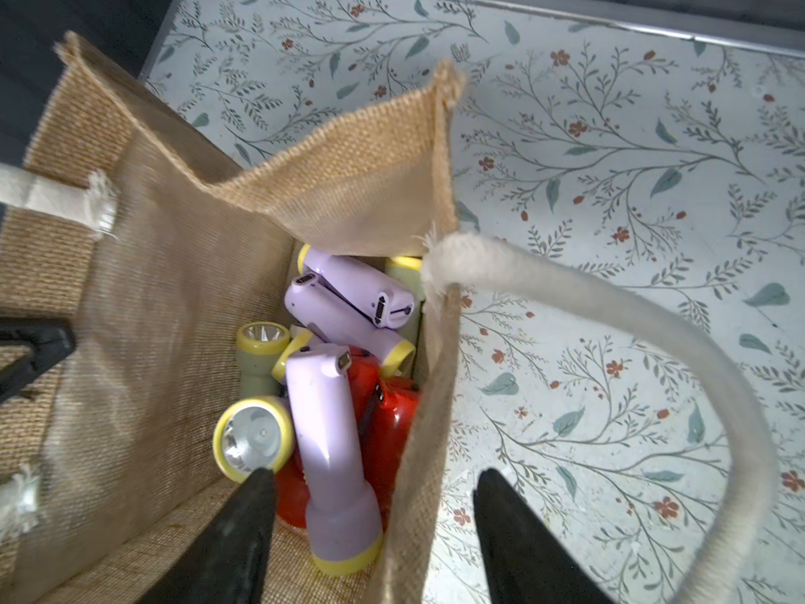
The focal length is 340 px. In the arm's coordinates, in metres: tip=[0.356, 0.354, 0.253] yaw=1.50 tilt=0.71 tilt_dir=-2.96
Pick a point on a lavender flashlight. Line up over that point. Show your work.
Lavender flashlight: at (344, 529)
Spot straight below the gripper: (433, 409)
Offset right in the image ≈ -0.047 m
Offset up in the image ≈ -0.055 m
Image right, in the arm's axes = (cos(yaw), sin(yaw)) = (cos(1.50), sin(1.50)) = (0.071, 0.997)
Image up, in the arm's axes = (-sin(yaw), cos(yaw)) = (-0.997, 0.071)
Move = offset right × image right + offset up × image up = -0.047 × (0.071, 0.997) + (-0.055) × (-0.997, 0.071) = (0.051, -0.051) m
Goal = tip + move = (0.356, 0.354) + (0.051, -0.051) = (0.407, 0.303) m
Length of the move = √(0.051² + (-0.051)²) = 0.072 m
Lined up already (within 0.02 m)? 0.072 ≥ 0.02, so no
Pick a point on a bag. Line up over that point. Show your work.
Bag: at (155, 290)
Spot straight below the gripper: (433, 409)
Offset right in the image ≈ -0.149 m
Offset up in the image ≈ 0.073 m
Image right, in the arm's axes = (cos(yaw), sin(yaw)) = (cos(1.50), sin(1.50)) = (0.071, 0.997)
Image up, in the arm's axes = (-sin(yaw), cos(yaw)) = (-0.997, 0.071)
Move = offset right × image right + offset up × image up = -0.149 × (0.071, 0.997) + 0.073 × (-0.997, 0.071) = (-0.083, -0.143) m
Goal = tip + move = (0.356, 0.354) + (-0.083, -0.143) = (0.273, 0.211) m
Length of the move = √((-0.083)² + (-0.143)²) = 0.165 m
Lined up already (within 0.02 m)? 0.165 ≥ 0.02, so no
